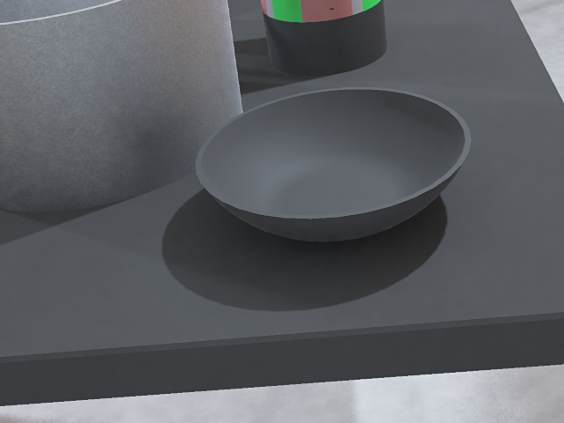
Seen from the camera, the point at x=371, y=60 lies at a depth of 0.671 metres.
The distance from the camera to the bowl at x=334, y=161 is 0.544 metres.
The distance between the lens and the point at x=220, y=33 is 0.564 metres.
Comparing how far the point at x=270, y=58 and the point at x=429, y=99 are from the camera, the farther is the point at x=270, y=58.
